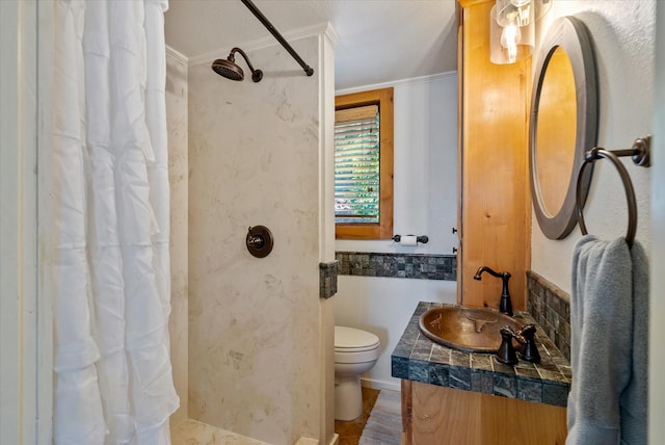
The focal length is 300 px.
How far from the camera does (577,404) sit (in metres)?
0.51

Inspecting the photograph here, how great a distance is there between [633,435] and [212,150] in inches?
73.4

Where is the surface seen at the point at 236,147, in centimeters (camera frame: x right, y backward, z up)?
(-53, -166, 42)

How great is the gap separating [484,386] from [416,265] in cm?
130

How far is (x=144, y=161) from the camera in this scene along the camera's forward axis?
0.63 metres

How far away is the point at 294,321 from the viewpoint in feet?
5.04

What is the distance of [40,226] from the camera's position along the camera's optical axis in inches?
17.6

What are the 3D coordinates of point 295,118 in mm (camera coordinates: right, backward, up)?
(-188, -1524, 533)

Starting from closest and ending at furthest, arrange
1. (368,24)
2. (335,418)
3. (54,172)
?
(54,172), (368,24), (335,418)

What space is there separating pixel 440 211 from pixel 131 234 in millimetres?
1848

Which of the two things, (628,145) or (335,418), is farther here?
(335,418)

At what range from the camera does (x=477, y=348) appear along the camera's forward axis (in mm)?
911

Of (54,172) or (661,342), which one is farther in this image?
(54,172)

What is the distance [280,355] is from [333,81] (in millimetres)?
1467

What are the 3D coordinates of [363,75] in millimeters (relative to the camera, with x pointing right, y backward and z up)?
(212, -2062, 1016)

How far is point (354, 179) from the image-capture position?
7.55 feet

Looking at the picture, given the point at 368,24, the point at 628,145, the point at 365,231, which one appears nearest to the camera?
the point at 628,145

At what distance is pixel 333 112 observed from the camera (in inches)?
63.0

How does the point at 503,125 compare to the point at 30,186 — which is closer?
the point at 30,186

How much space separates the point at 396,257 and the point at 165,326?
1690mm

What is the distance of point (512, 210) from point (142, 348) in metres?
1.47

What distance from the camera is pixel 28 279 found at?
0.43m

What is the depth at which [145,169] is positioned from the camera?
64 centimetres
